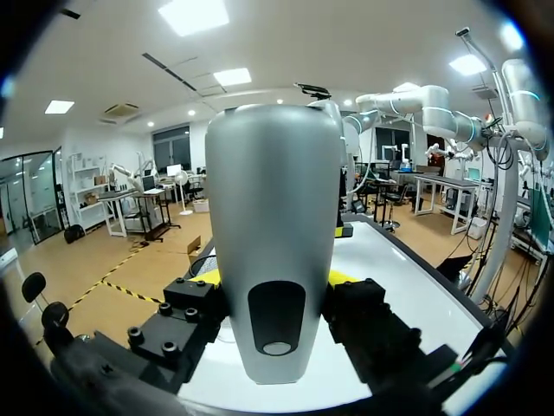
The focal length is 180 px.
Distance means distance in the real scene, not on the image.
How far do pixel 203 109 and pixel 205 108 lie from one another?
73 mm

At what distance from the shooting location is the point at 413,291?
277 millimetres

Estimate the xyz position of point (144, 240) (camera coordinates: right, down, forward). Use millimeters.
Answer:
(-2105, 610, 2331)

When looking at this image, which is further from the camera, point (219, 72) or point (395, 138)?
point (395, 138)

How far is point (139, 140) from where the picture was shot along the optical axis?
4613mm

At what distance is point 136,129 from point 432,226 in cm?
763.4

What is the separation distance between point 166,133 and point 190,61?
417.4 centimetres

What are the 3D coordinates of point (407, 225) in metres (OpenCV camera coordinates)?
(2.085, 0.375, 2.372)

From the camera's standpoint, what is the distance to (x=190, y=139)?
5.20 meters

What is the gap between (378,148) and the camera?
496.5 cm

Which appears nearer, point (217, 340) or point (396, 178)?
point (217, 340)

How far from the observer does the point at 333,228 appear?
0.08m

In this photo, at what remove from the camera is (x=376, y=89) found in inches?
123.09

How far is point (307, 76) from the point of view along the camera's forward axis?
2.88 m

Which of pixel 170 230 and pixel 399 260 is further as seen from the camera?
pixel 170 230

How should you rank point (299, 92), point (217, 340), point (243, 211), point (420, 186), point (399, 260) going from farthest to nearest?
point (299, 92), point (420, 186), point (399, 260), point (217, 340), point (243, 211)

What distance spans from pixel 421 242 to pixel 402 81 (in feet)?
10.03

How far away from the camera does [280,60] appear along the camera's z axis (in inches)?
88.13

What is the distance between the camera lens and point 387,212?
2956 millimetres

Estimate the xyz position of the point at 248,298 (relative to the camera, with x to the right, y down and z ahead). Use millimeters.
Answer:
(-13, 42, 72)

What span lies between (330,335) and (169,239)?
2.81 meters

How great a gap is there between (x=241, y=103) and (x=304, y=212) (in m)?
4.78

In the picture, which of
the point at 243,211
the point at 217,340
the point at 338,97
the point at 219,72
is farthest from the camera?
the point at 338,97
